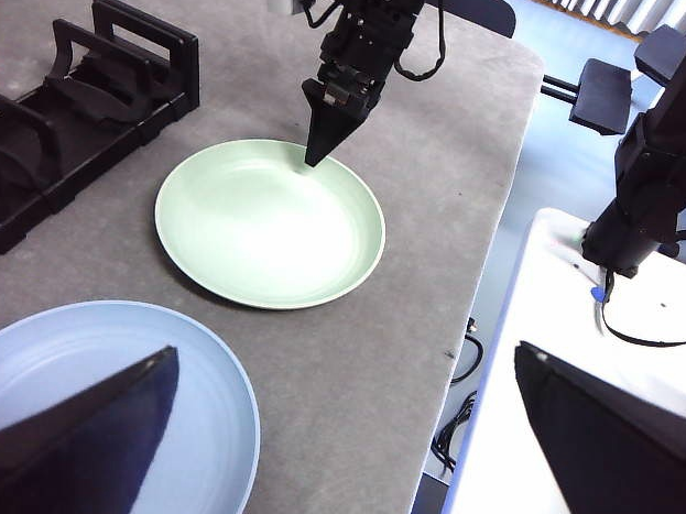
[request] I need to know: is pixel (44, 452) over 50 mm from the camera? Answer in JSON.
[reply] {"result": true}
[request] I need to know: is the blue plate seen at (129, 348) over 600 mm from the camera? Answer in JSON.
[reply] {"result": false}
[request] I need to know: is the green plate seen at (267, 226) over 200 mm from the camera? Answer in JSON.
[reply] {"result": true}
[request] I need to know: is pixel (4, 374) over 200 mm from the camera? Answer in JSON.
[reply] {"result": true}
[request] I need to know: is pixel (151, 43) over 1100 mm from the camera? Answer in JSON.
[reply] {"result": false}
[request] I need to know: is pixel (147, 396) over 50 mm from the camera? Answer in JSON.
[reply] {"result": true}
